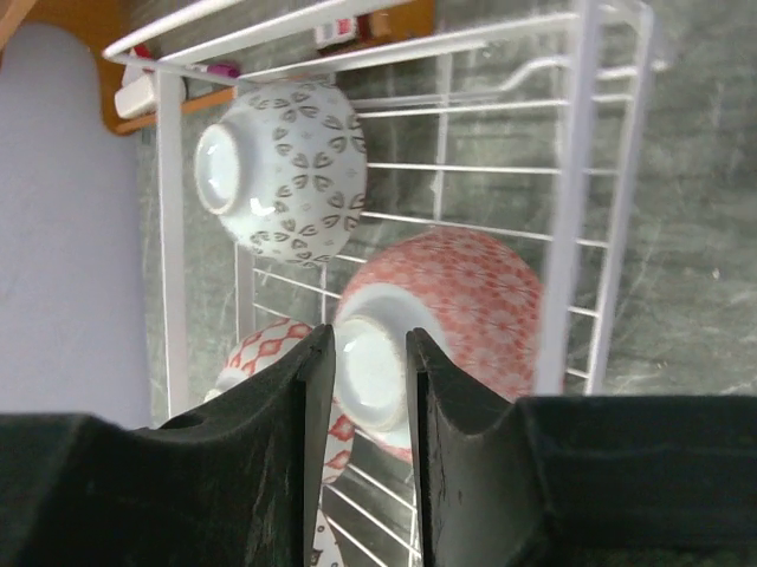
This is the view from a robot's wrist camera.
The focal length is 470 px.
* **L/R offset from the fingertips to the rack at (584, 23):** 5.0 cm right.
* **the pink bowl at (464, 284) offset left or right of the jaws:** 3.3 cm right.
* **the leaf-patterned bowl at (279, 168) left-right relation to gripper:** Left.
* **forward TCP travel left to the leaf-patterned bowl at (279, 168):** 11.4 cm.
